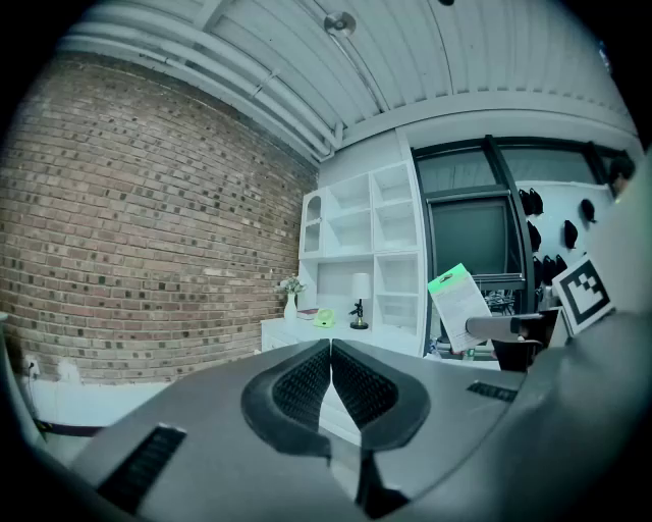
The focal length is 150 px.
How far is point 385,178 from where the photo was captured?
108.7cm

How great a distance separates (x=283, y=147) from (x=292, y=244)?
1080 millimetres

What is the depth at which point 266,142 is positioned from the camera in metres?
1.239

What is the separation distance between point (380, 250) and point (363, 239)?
0.369 metres

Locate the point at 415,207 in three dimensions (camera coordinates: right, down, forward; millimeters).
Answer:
(530, -331, 842)

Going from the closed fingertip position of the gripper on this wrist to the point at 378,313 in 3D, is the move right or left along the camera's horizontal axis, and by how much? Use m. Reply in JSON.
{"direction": "right", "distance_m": 0.322}

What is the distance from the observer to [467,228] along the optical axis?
1095 millimetres

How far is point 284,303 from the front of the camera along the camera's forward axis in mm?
1375

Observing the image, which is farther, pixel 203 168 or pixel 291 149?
pixel 291 149

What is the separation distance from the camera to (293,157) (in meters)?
1.538

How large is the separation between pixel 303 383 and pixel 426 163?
210.2 cm

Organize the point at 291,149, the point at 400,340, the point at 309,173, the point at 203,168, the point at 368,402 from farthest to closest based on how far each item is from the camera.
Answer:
1. the point at 309,173
2. the point at 291,149
3. the point at 203,168
4. the point at 400,340
5. the point at 368,402

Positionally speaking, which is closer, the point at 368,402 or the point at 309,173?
the point at 368,402

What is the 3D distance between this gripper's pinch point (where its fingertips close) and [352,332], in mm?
888

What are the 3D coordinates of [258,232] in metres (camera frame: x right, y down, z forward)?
(-0.578, -0.236, 1.197)

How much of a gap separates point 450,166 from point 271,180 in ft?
6.125

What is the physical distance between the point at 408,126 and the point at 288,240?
5.706 feet

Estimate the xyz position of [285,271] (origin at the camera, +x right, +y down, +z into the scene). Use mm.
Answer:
(-398, 96, 1411)

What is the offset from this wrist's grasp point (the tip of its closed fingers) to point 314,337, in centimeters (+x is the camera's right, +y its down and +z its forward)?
(-8.4, 36.5, 67.9)

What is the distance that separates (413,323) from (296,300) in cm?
99.3

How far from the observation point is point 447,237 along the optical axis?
1.191 meters

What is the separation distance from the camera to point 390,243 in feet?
3.762

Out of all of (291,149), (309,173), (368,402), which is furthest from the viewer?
(309,173)

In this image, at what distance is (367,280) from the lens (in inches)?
39.94

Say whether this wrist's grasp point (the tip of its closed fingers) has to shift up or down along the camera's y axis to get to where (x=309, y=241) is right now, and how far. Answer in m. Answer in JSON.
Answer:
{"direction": "up", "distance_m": 0.236}

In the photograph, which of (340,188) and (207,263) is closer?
(207,263)

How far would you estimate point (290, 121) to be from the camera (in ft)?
3.707
